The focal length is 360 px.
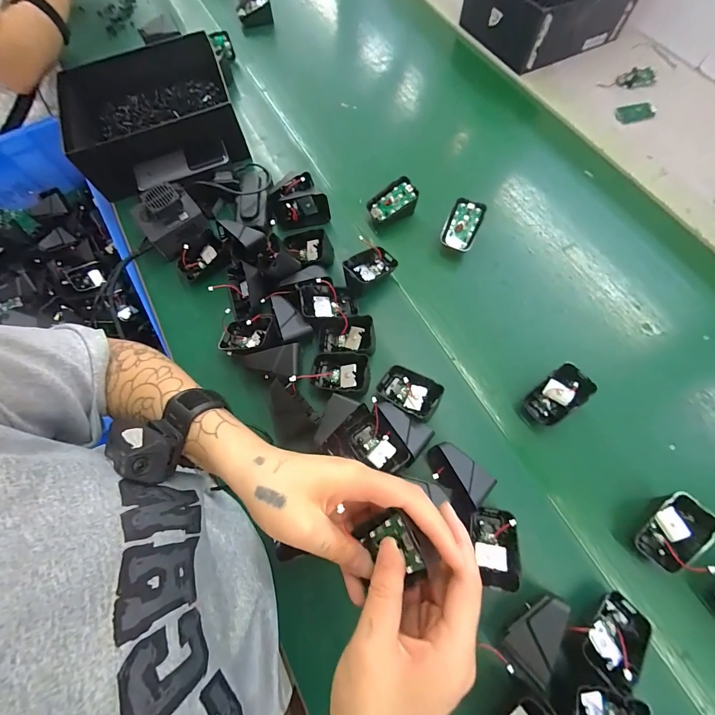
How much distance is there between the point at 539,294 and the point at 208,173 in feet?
1.606

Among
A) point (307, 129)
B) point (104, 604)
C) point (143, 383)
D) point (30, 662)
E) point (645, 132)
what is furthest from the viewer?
point (307, 129)

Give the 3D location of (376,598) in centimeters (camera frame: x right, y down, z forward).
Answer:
(1.1, 14.0, 20.5)

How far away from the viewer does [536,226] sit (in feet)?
1.649

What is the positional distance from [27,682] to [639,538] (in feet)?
1.502

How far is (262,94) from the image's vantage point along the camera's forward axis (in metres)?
0.611

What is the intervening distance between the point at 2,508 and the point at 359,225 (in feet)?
1.557

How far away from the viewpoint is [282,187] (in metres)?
0.486

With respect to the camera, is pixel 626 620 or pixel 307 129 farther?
pixel 307 129

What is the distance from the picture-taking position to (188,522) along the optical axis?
0.855 ft

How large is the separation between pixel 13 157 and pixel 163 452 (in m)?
0.842

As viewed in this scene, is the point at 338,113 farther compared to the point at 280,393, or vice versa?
the point at 338,113

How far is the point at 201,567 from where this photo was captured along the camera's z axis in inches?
10.57

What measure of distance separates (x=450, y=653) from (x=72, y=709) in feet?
0.577

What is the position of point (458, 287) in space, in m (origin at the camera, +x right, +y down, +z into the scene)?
(0.143, -0.099, 0.503)

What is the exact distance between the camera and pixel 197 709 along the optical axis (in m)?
0.203

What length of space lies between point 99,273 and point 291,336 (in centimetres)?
49.7

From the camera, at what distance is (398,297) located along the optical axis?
0.464 m

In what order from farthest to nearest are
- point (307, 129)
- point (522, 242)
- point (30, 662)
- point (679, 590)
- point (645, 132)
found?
point (307, 129) > point (645, 132) > point (522, 242) > point (679, 590) > point (30, 662)

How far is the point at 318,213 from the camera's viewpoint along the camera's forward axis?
0.501m

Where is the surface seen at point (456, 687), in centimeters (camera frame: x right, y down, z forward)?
(5.0, 16.7, 17.9)

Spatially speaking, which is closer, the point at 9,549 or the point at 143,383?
the point at 9,549

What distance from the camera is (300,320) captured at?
425 mm
